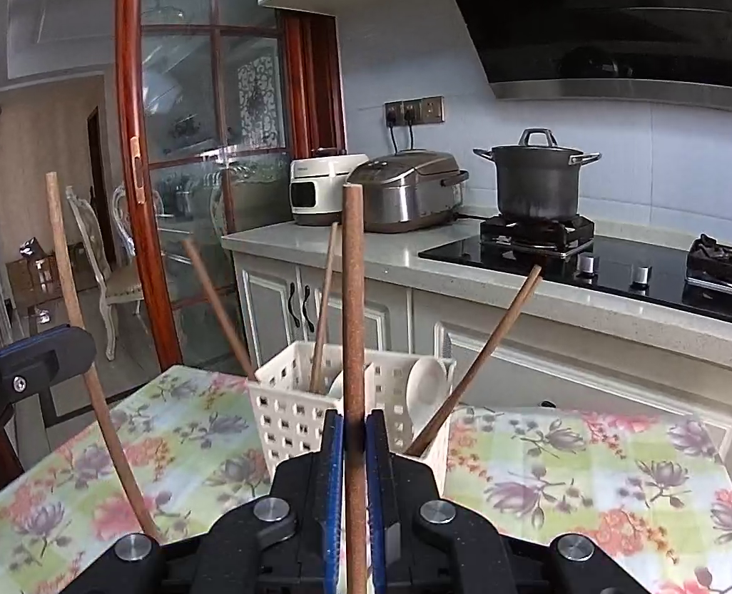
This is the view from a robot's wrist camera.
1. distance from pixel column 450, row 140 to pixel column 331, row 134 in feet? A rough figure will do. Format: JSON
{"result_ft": 2}
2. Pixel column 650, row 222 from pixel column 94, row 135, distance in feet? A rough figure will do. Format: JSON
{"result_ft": 19}
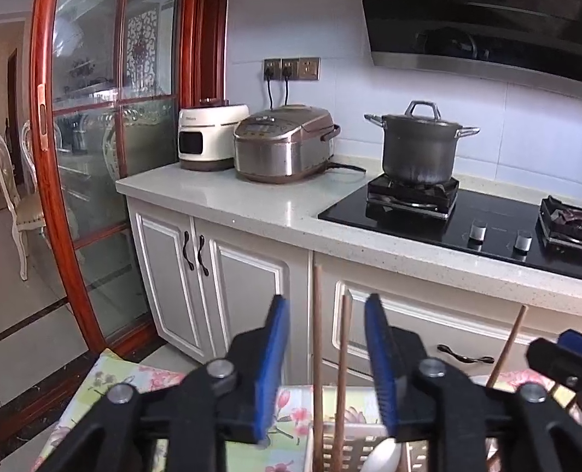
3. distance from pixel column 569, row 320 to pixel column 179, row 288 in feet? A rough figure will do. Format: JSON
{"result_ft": 4}
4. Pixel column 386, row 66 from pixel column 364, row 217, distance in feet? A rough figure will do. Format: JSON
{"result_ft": 2}
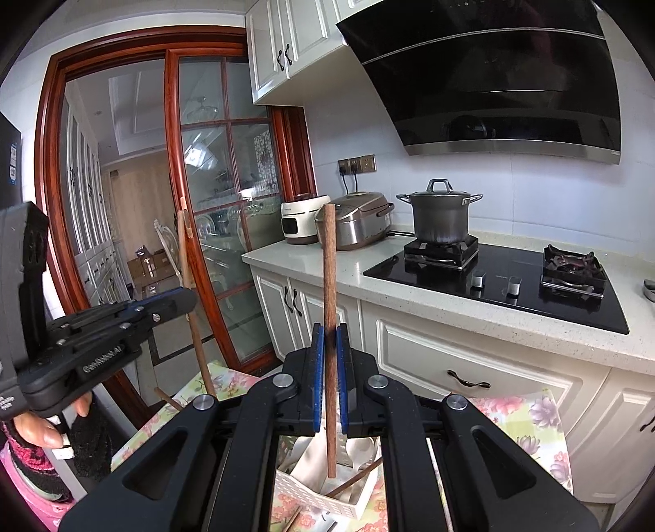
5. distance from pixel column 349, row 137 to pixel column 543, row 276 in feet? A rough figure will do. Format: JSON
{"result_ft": 4}
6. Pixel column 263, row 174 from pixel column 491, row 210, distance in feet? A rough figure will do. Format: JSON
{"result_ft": 4}
